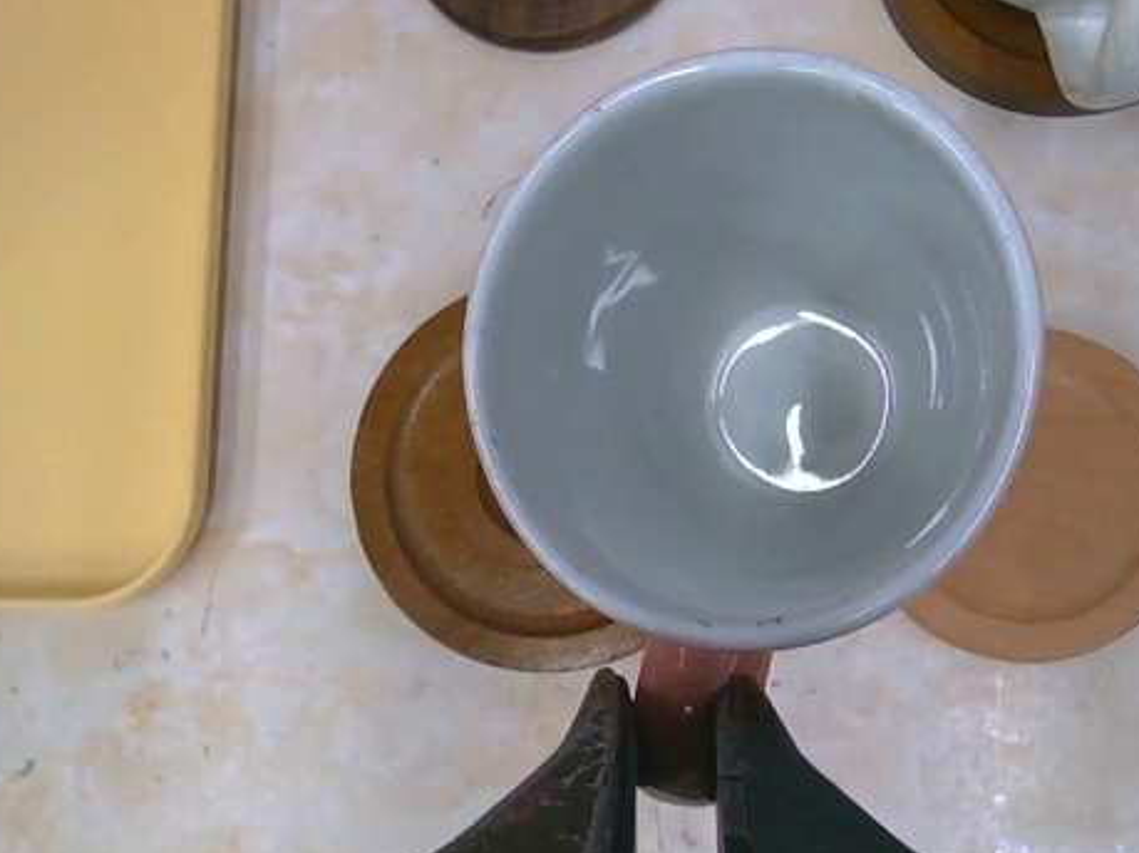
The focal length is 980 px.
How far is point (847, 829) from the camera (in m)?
0.087
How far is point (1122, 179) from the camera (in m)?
0.269
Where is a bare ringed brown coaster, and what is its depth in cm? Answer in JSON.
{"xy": [445, 549], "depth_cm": 26.7}
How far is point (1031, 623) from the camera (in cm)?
25.7
